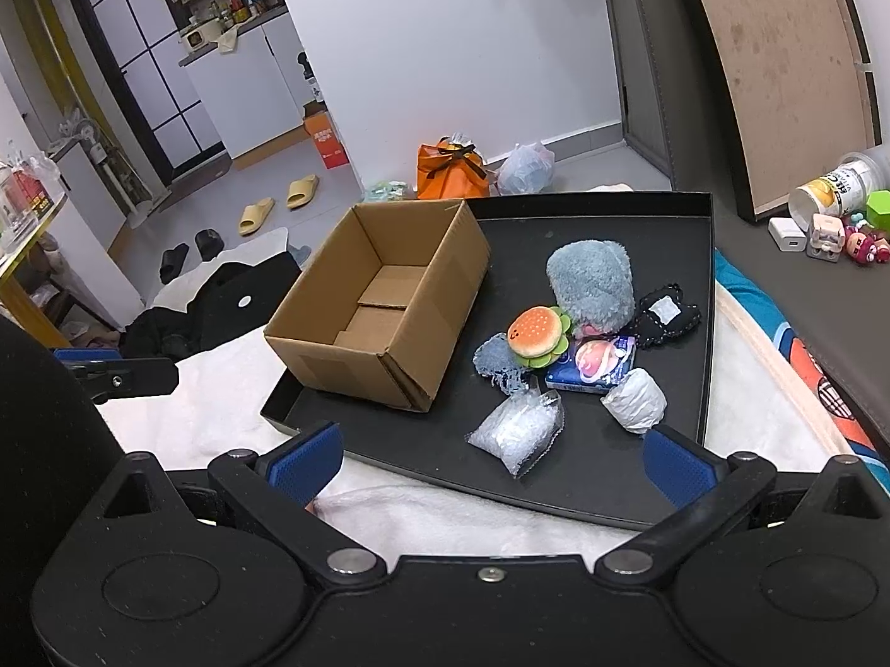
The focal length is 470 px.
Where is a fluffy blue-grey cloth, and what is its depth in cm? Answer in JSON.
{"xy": [593, 278], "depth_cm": 39.0}
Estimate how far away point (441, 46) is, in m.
1.218
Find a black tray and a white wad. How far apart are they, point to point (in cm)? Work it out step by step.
Black tray: at (605, 490), depth ≈ 34.0 cm
White wad: at (637, 401), depth ≈ 34.5 cm
Offset across the image ≈ 7.3 cm
Depth offset = 34.5 - 34.0 = 0.5 cm
Straight-line distance = sqrt(offset across the image^2 + depth offset^2) = sqrt(7.3^2 + 0.5^2) = 7.3 cm
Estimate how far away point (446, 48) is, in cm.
122.5
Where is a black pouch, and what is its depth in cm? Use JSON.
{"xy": [665, 313], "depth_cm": 40.6}
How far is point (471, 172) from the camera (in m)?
1.268
